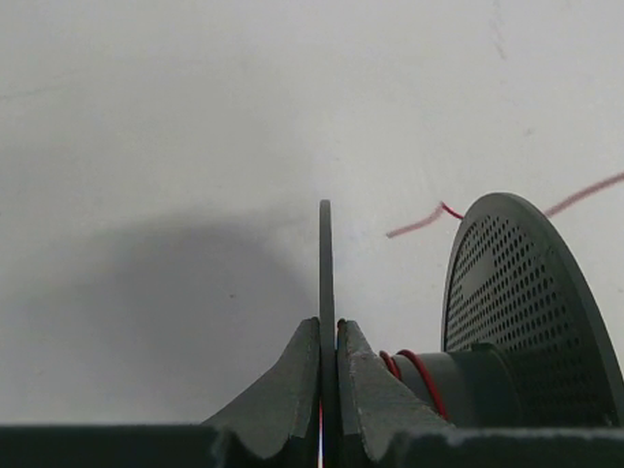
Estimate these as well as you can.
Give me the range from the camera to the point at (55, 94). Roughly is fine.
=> Maybe 30 centimetres.
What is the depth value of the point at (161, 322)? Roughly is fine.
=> The point at (161, 322) sits about 31 centimetres away.
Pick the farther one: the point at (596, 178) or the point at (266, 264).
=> The farther one is the point at (596, 178).
